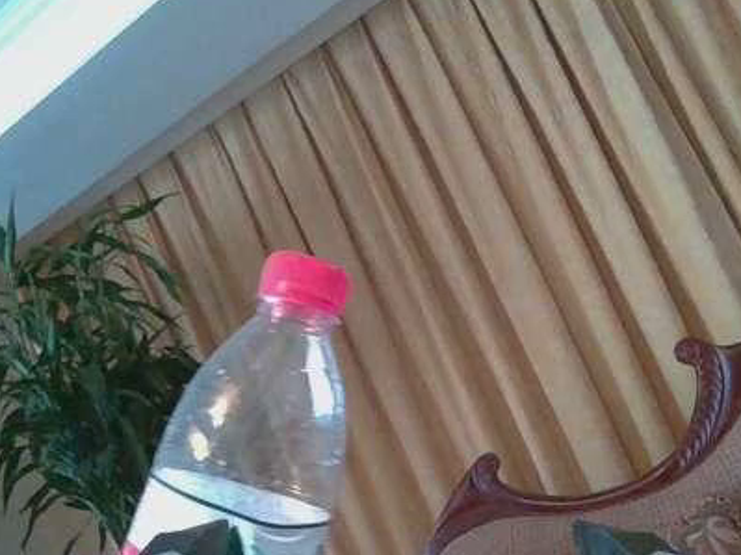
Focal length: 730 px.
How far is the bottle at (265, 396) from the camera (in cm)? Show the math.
True size ≈ 9.7 cm
Endpoints: (230, 528), (305, 254)
Size in pixels = √((305 - 230)² + (528 - 254)²) = 284 px
Distance from the camera = focal length × true size / size in pixels = 730 × 9.7 / 284 = 24.9 cm
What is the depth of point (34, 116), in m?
2.055
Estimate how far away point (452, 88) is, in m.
2.334
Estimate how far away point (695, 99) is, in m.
2.053
